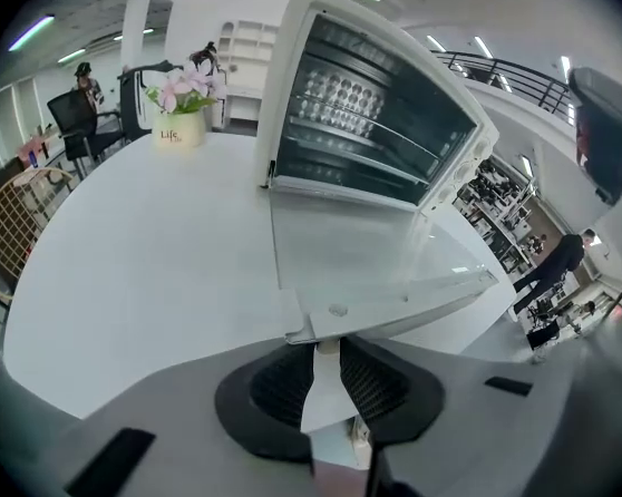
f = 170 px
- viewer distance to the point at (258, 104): 8 feet
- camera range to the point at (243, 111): 8 feet
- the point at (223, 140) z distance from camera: 1 foot
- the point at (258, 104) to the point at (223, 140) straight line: 11 feet
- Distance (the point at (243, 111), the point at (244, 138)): 11 feet
